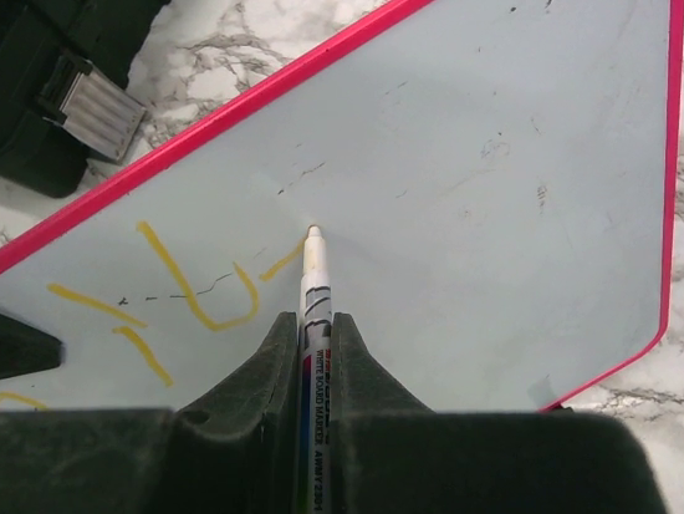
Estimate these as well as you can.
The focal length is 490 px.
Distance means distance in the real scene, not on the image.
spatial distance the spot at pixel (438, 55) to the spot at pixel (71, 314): 16 centimetres
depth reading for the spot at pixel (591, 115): 19 centimetres
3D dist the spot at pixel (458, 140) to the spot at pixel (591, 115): 6 centimetres
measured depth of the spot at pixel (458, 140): 18 centimetres
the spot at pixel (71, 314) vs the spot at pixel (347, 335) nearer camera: the spot at pixel (347, 335)
